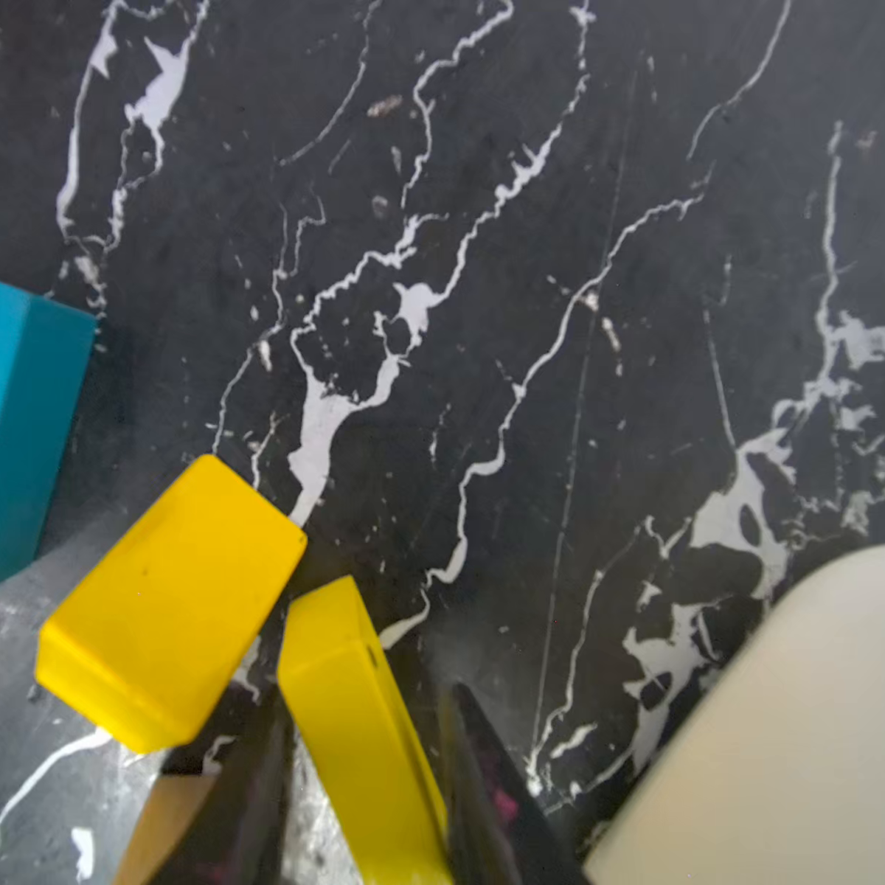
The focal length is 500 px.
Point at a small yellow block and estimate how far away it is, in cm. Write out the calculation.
Position in the image: (147, 637)
Edge pixels: (107, 553), (239, 662)
Size in pixels = sqrt((239 - 107)^2 + (662 - 553)^2) = 171 px
Real size: about 2.9 cm
Depth = focal length * real size / size in pixels = 500 * 2.9 / 171 = 8.5 cm
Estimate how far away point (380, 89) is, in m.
0.102
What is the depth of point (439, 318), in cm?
10.7
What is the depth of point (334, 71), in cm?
10.1
